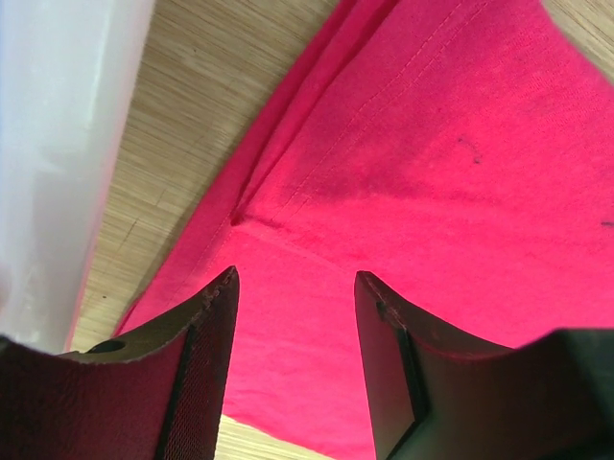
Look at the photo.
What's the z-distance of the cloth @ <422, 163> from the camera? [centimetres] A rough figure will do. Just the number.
16
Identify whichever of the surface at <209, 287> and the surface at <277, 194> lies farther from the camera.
surface at <277, 194>
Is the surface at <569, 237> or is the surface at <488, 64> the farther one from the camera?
surface at <569, 237>
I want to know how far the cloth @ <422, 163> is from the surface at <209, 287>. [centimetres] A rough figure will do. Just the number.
10
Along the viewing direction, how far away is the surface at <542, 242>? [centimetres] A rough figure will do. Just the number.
18
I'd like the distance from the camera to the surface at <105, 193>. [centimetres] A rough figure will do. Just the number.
17
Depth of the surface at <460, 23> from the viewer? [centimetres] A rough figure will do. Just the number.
12
